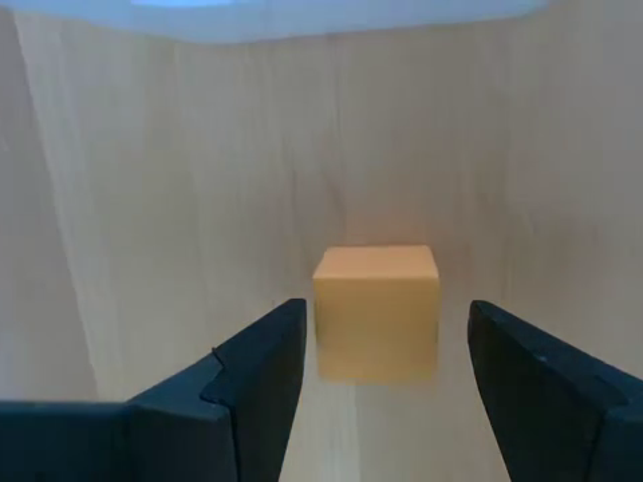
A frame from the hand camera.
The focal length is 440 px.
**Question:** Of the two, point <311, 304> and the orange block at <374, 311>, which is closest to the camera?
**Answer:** It's the orange block at <374, 311>.

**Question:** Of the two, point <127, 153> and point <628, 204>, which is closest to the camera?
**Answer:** It's point <628, 204>.

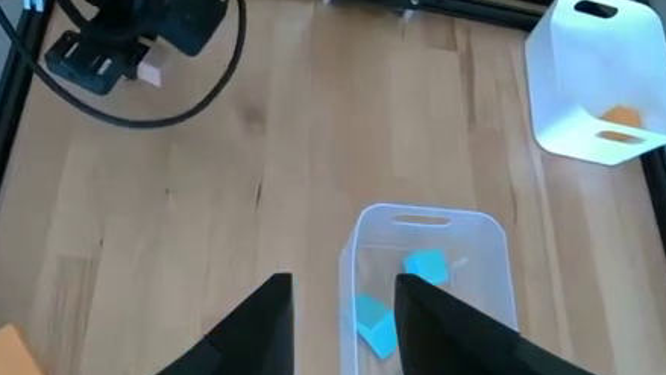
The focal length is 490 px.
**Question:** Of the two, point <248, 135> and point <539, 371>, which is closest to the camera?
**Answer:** It's point <539, 371>.

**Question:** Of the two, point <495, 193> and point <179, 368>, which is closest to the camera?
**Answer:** It's point <179, 368>.

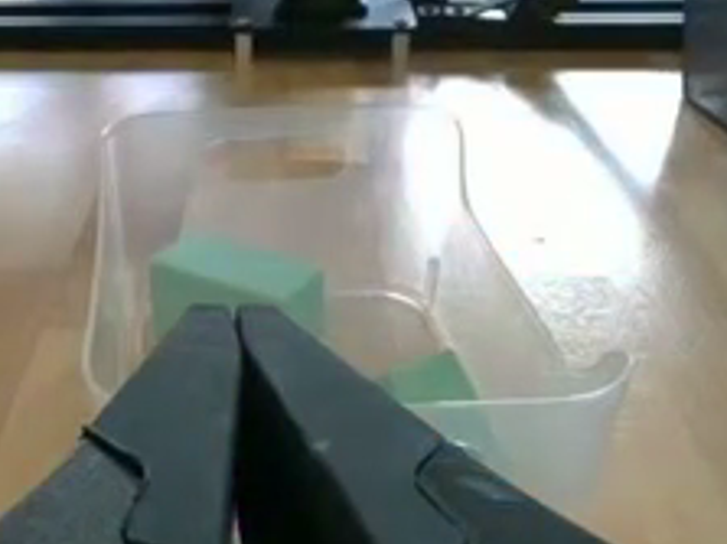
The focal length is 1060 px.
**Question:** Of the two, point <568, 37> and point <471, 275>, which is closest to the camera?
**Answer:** It's point <471, 275>.

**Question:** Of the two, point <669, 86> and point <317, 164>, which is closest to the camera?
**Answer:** It's point <317, 164>.

